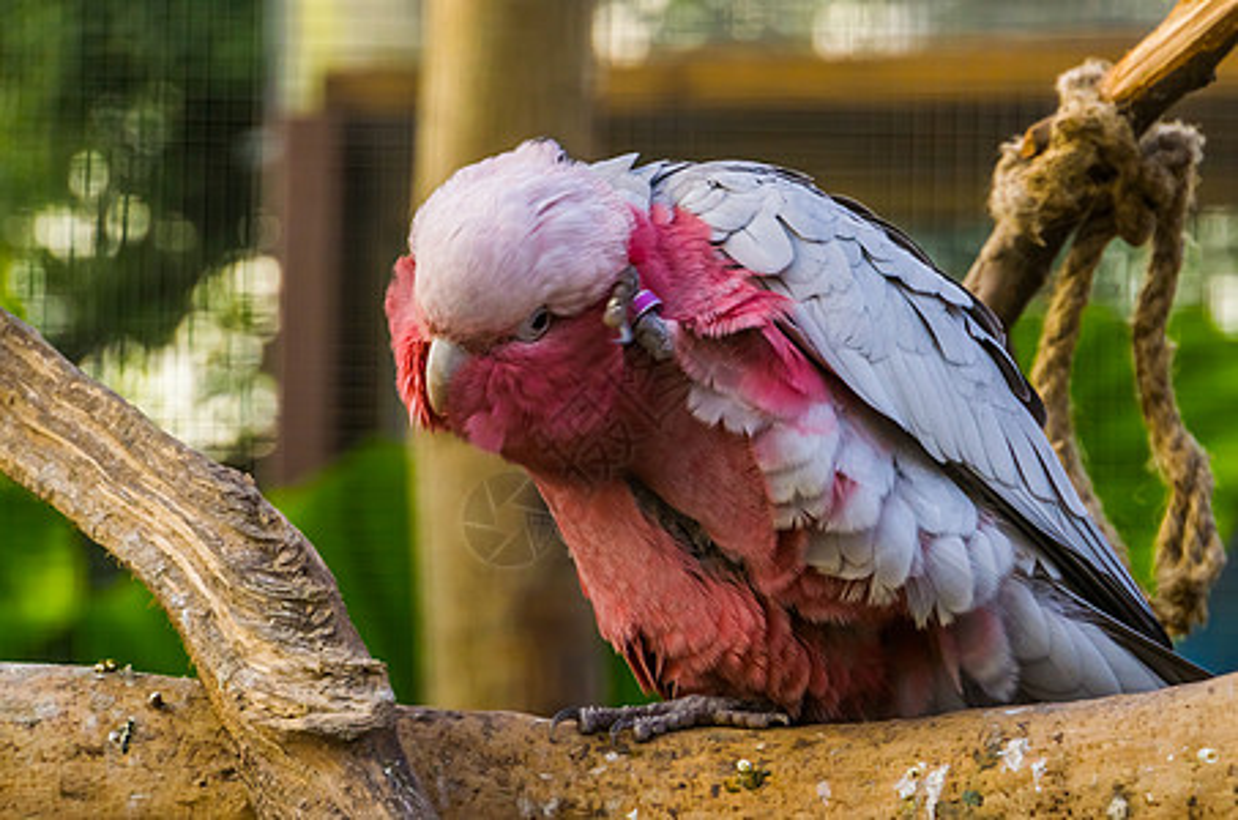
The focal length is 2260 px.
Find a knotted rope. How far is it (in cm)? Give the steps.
Position in the image: (1138, 217)
Edges: (1078, 69), (1181, 632)
Size in the image = √((1181 − 1078)² + (632 − 69)²) = 572 px
Physical size ≈ 18.7 cm
Depth = focal length × physical size ÷ size in the image = 2260 × 18.7 ÷ 572 = 73.9 cm
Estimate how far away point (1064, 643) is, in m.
0.65
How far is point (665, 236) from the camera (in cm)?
63.4
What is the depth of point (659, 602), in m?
0.66
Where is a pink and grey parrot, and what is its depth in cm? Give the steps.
Position in the image: (763, 446)
Edges: (427, 209), (1165, 684)
Size in the image = √((1165 − 427)² + (684 − 209)²) = 878 px
Physical size ≈ 24.5 cm
Depth = focal length × physical size ÷ size in the image = 2260 × 24.5 ÷ 878 = 63.1 cm
